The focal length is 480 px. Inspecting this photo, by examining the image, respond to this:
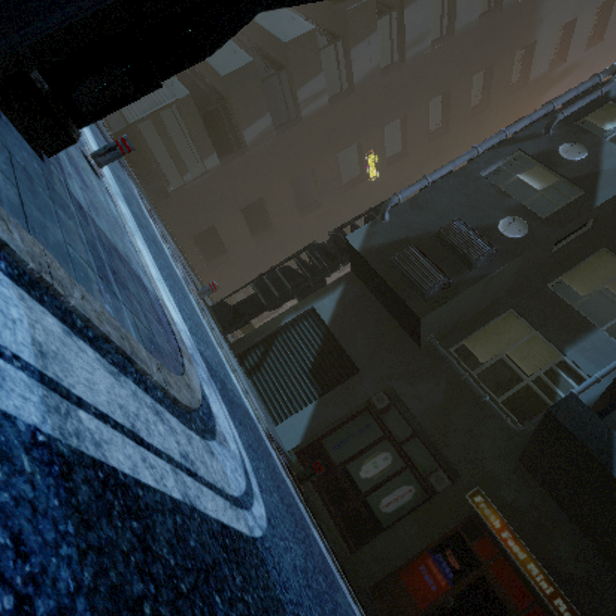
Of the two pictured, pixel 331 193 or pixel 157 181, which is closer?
pixel 157 181

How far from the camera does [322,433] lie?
462 inches

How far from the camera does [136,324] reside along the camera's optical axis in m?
3.36

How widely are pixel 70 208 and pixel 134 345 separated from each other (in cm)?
127

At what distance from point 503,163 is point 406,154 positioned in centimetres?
1613

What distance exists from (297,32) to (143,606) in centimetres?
2149

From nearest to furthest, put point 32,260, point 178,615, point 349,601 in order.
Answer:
point 178,615 < point 32,260 < point 349,601

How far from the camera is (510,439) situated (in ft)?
35.2

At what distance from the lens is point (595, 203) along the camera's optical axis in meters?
11.5

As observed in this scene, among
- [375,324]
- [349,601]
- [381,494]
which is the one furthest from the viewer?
[375,324]

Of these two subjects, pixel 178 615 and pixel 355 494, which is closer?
pixel 178 615

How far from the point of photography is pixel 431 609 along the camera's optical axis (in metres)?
9.68

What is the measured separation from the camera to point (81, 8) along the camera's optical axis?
2.27 m

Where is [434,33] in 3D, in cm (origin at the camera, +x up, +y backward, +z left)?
(1381, -2307, -630)

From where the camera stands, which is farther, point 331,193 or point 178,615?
point 331,193

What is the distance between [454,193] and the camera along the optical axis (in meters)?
12.4

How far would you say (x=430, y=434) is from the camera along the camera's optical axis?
11045mm

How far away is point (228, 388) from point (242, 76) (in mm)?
15921

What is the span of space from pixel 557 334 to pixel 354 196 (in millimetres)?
18127

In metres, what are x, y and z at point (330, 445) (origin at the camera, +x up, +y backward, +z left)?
(-3.13, -11.65, -0.47)

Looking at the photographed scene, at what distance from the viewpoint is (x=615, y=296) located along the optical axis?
12.1m

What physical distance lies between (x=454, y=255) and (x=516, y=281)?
1.94 metres

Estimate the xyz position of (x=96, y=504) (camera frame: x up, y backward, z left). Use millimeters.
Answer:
(-580, -1454, 639)
